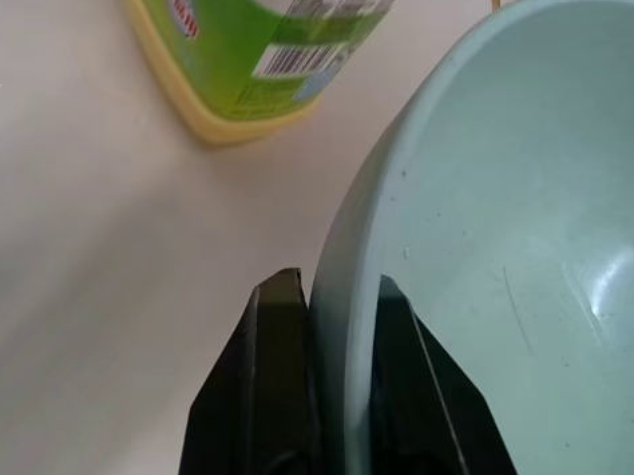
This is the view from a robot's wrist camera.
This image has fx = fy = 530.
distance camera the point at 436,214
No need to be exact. Around 12 cm.
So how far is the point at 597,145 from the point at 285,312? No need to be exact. Around 10 cm.
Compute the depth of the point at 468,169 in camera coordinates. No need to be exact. Around 12 cm.
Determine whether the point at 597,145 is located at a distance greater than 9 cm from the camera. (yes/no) Yes.
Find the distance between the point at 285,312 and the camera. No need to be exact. Around 7 cm.
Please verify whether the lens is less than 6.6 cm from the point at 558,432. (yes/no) No.
